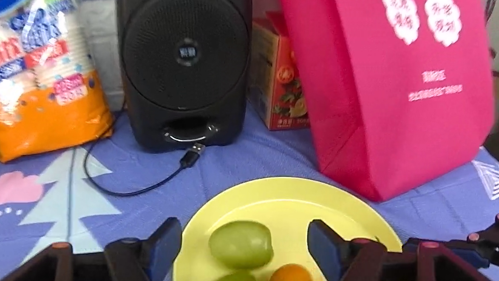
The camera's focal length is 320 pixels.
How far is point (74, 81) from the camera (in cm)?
29.4
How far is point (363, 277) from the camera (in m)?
0.076
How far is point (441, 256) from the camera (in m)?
0.079
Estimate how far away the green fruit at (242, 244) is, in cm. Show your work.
Real span ≈ 4.4 cm
Edges: (208, 244), (271, 244)
Apparent span = 271 − 208 = 63 px
Distance from the camera = focal length × real span ÷ apparent span = 320 × 4.4 ÷ 63 = 22.3 cm
